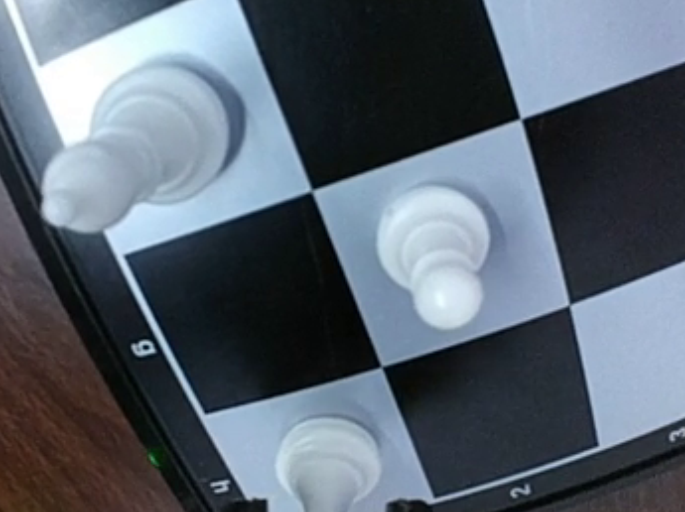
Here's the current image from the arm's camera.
(1) What's the depth of the white pawn @ <437, 260> in this frame?
Solution: 8.1 cm
(2) Order the white bishop @ <139, 147> and the white rook @ <322, 487> by distance to the camera: which is closest?
Solution: the white bishop
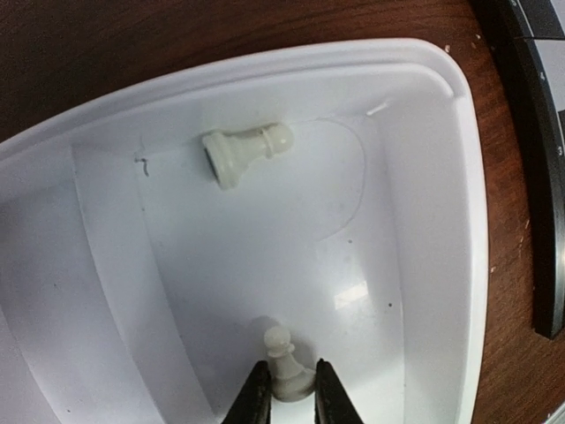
(3) What's the depth of the tray @ <433, 177> in this frame?
Solution: 6.5 cm
(4) Order the spot at pixel <234, 165> and the spot at pixel <500, 220> by distance to the camera: which is closest?
Solution: the spot at pixel <234, 165>
